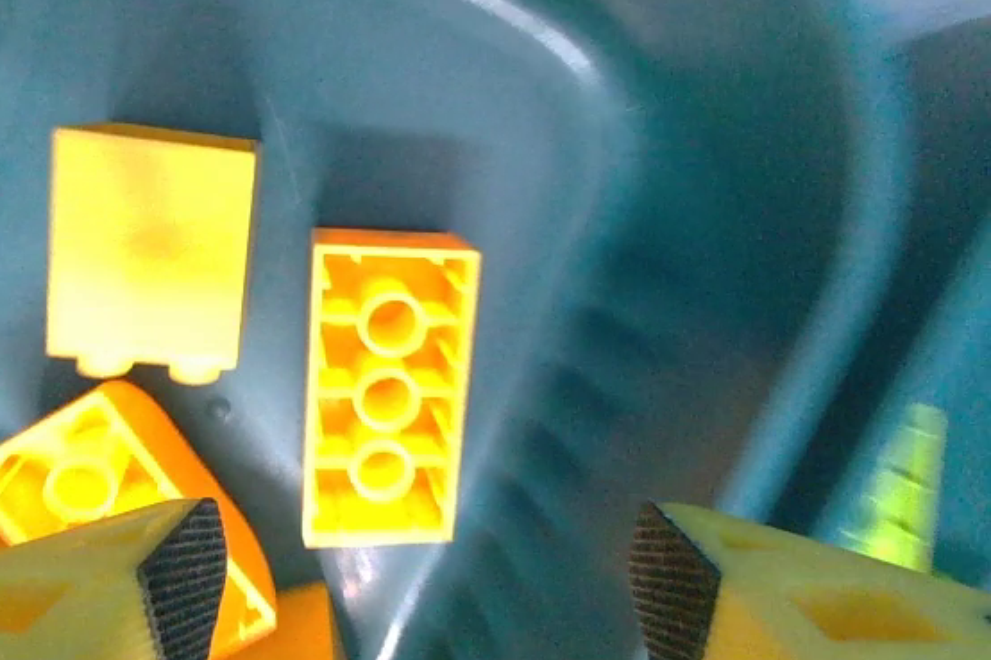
Turning the picture a quarter turn counterclockwise, is the small orange-yellow plastic brick at (106, 456) then below or above the orange-yellow lego at (392, 292)?
below

Would a rightward swipe starting at the orange-yellow lego at (392, 292), as seen by the camera, head toward the small orange-yellow plastic brick at (106, 456)?
no

